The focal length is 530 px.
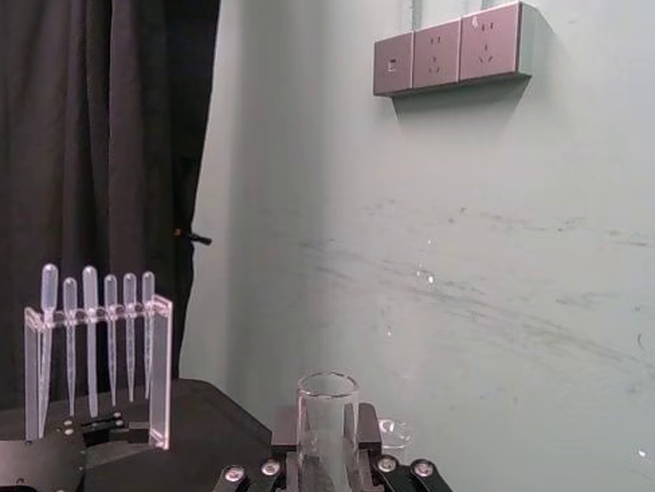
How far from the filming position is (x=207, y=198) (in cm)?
151.1

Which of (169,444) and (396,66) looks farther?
(396,66)

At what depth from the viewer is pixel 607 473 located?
0.639m

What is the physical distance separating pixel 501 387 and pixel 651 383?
195 millimetres

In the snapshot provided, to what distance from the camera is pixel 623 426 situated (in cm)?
62.2

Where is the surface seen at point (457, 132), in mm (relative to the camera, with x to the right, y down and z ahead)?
(190, -168, 789)

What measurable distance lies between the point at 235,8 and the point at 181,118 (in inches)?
13.29

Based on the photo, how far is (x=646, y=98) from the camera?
0.586 m

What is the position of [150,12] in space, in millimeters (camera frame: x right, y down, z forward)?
(-321, -424, 929)

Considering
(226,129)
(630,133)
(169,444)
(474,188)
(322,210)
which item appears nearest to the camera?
(630,133)

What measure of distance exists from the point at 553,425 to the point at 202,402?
492 millimetres

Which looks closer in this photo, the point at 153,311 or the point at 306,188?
the point at 153,311

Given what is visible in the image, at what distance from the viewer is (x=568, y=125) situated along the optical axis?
0.655m

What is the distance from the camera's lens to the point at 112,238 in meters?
0.942

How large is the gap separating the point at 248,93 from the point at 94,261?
547 millimetres

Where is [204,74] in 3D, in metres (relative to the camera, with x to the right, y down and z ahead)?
(-0.298, -0.415, 1.253)

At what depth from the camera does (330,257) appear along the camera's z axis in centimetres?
105.2

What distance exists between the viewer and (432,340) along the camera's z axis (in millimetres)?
848

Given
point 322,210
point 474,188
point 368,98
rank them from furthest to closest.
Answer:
point 322,210 → point 368,98 → point 474,188

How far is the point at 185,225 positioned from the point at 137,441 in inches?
34.41

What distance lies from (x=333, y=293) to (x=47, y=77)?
0.754 metres

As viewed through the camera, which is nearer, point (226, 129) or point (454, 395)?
point (454, 395)

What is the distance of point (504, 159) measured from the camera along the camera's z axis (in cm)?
72.9
